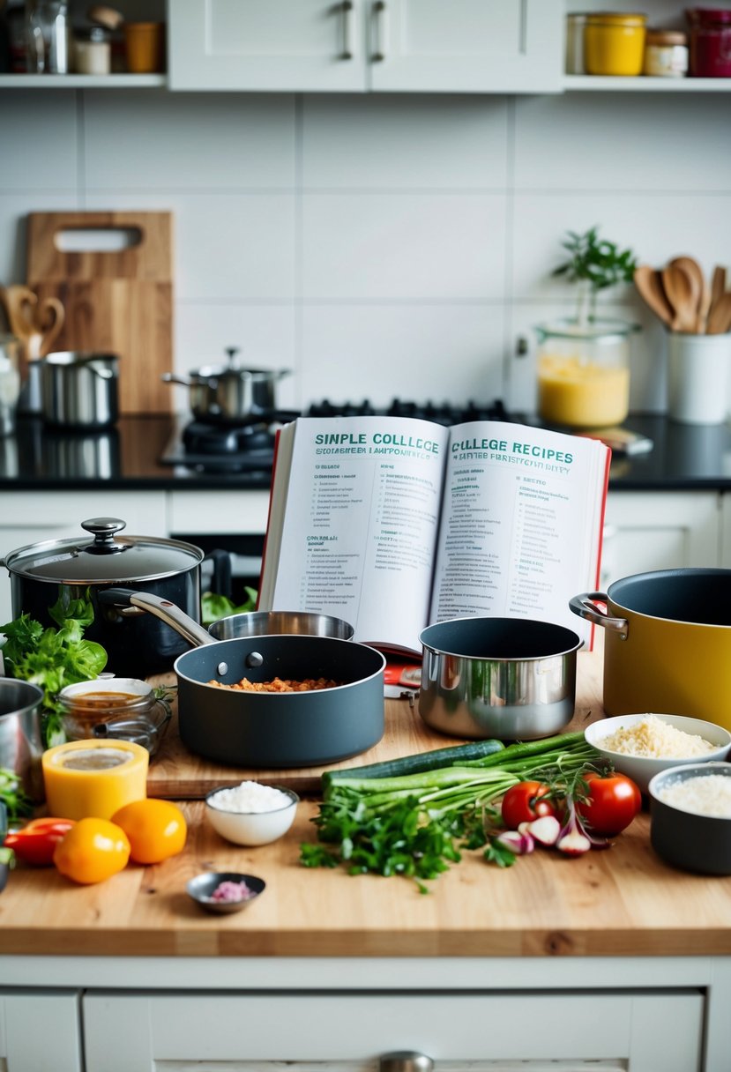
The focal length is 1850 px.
> Tell me the width of the cookbook page at (356, 524) in the real world. Tell me briefly.
The cookbook page at (356, 524): about 20 cm.
> In three-dimensional space, how far apart are the green zucchini at (419, 761) and the open cookbook at (432, 525)? Tell me briefly.
Best guess: 42 cm.
> How wide should I open the fingers to get around the large wooden cutting board leaning at (110, 294)? Answer in a sentence.
It measures about 28 cm.
> The large wooden cutting board leaning at (110, 294) — real length? Answer in a sentence.
It comes to about 45 cm.
> Who's farther from the camera here, the stainless steel pot on stove at (229, 390) or the open cookbook at (432, 525)? Answer in a sentence.
The stainless steel pot on stove lies farther out.
> Give me the longest visible dimension of the open cookbook at (432, 525). Tell me briefly.
Estimated 40 cm.
